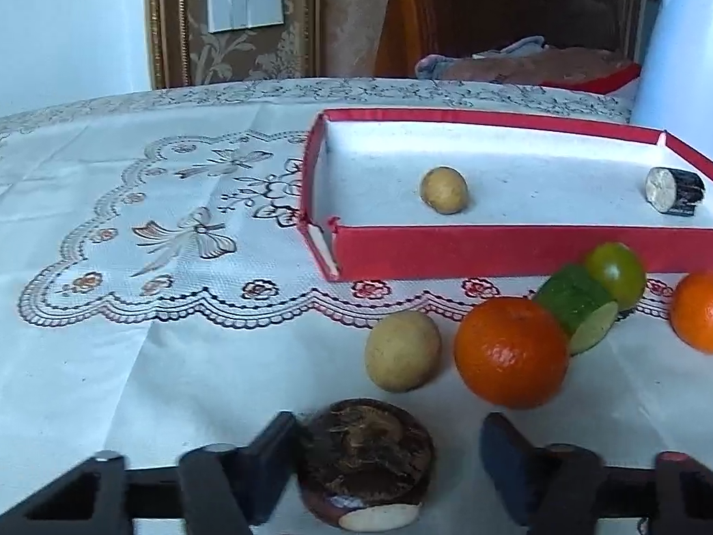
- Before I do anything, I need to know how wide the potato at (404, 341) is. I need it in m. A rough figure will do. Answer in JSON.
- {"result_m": 0.03}
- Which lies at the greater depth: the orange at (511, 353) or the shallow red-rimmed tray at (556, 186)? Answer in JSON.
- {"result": "shallow red-rimmed tray"}
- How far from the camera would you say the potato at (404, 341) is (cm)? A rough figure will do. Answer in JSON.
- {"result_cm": 18}
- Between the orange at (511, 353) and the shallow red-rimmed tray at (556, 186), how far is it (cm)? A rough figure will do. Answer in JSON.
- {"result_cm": 22}
